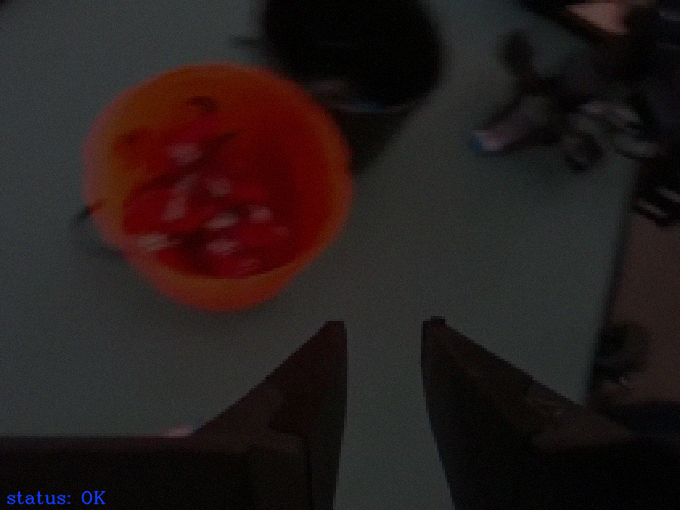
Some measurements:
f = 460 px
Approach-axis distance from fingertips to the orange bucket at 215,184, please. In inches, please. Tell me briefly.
11.7 in along the approach axis.
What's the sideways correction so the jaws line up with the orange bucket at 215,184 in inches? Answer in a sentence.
My estimate is 4.8 in left.
